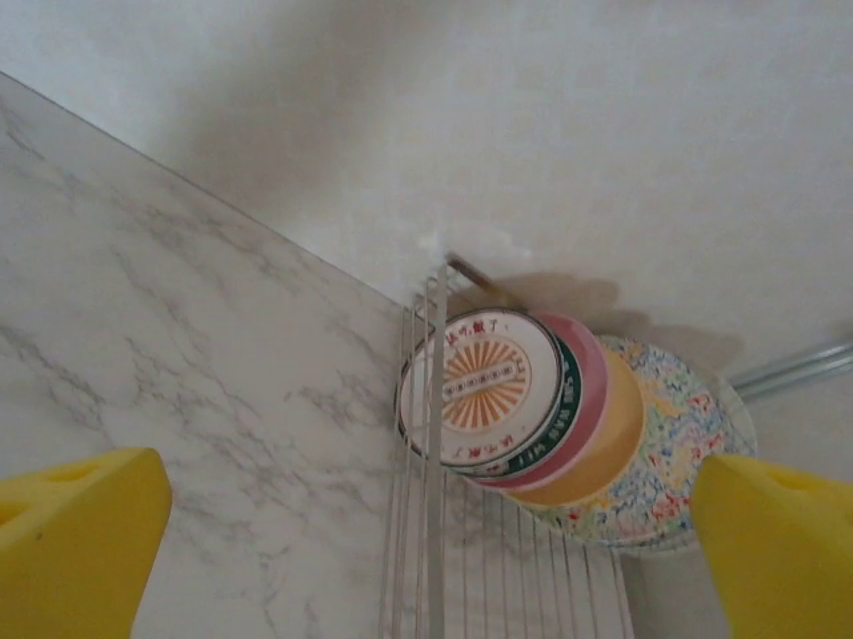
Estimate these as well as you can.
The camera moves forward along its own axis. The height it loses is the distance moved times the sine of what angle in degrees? 36 degrees
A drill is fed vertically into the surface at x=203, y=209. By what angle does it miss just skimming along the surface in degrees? 90 degrees
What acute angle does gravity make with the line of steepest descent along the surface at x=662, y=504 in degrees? 26 degrees
